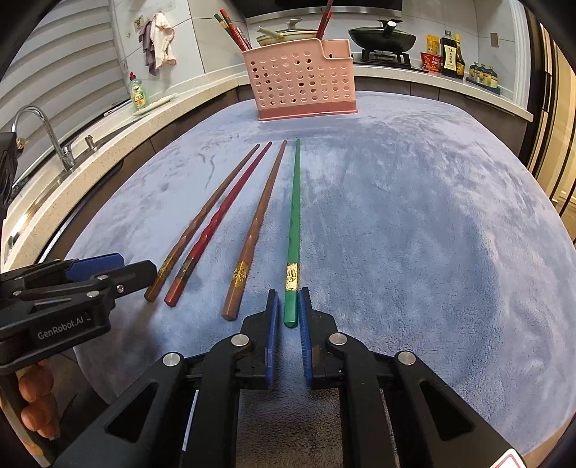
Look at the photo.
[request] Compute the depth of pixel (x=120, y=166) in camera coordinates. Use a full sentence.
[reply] The camera is separated from pixel (x=120, y=166) by 34.8 cm.
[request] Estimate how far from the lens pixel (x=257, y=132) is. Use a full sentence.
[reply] Pixel (x=257, y=132) is at a depth of 32.7 cm.
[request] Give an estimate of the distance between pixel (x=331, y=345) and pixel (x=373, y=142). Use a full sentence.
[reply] The straight-line distance between pixel (x=331, y=345) and pixel (x=373, y=142) is 25.0 cm.
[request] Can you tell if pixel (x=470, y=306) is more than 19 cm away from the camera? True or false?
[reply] False
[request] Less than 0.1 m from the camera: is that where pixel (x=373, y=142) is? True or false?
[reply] False
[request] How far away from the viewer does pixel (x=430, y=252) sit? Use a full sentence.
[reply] The camera sees pixel (x=430, y=252) at a depth of 12.9 cm.
